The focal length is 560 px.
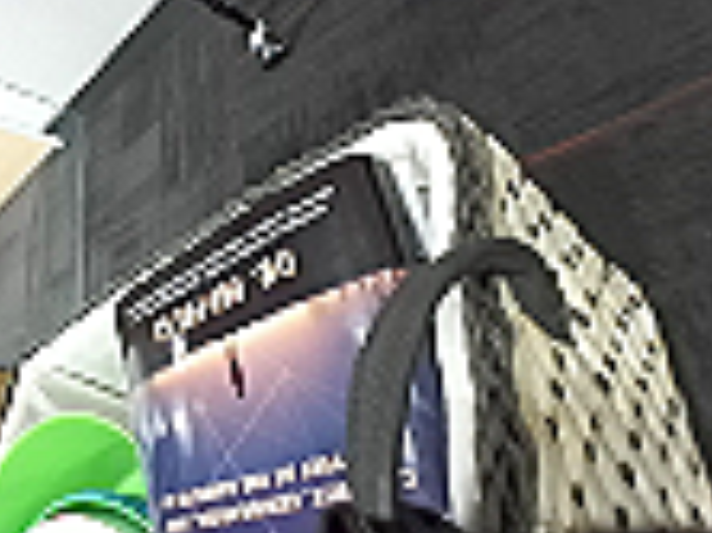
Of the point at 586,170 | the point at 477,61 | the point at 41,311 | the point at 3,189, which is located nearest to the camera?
the point at 586,170

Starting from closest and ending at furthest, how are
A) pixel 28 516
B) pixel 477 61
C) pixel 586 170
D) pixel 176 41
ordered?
pixel 28 516 < pixel 586 170 < pixel 477 61 < pixel 176 41

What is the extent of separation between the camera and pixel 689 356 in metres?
0.724

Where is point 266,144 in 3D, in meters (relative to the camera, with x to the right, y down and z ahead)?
(-0.213, -0.286, 1.297)

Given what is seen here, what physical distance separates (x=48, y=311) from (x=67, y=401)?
1.763 meters

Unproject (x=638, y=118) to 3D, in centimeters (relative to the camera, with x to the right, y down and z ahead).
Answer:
(37.6, -20.0, 81.2)

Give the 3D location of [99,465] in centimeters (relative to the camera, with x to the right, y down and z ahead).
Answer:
(-18.2, 14.2, 37.9)

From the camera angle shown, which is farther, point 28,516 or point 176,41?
point 176,41

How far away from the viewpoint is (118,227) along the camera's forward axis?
5.494 feet

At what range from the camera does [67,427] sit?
14.42 inches

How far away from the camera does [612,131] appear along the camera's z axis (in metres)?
0.828

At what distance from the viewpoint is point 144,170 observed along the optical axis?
1649 mm

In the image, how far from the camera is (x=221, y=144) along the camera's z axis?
1.415 m

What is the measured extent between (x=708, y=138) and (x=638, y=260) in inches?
6.66

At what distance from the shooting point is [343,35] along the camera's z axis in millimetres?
1206

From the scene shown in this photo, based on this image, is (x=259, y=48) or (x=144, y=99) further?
(x=144, y=99)

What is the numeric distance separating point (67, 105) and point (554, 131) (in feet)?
5.678

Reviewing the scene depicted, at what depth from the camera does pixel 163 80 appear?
1.677m

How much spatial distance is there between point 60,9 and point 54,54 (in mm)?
190

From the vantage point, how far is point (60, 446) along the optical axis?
14.48 inches

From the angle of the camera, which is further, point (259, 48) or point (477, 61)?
point (259, 48)

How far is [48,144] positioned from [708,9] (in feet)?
6.974

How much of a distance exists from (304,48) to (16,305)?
1.639m
